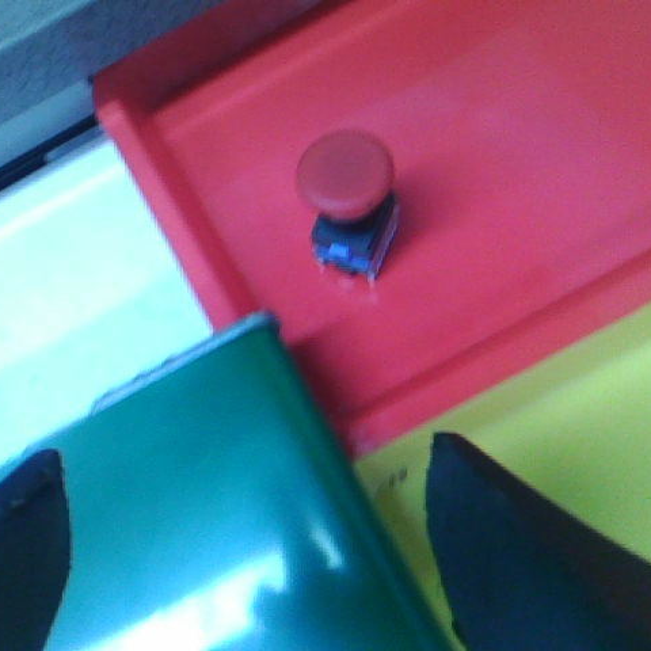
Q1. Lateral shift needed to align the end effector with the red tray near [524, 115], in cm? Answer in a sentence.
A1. Centering the tool tip on the red tray near [524, 115] calls for a sideways translation of 13.6 centimetres right.

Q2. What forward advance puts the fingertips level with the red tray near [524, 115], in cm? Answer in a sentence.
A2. The fingertips would draw even with the red tray near [524, 115] after a forward move of 24.9 centimetres.

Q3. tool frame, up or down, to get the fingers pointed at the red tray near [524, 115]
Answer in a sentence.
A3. To aim directly at the red tray near [524, 115], the end effector must shift, in its own frame, up.

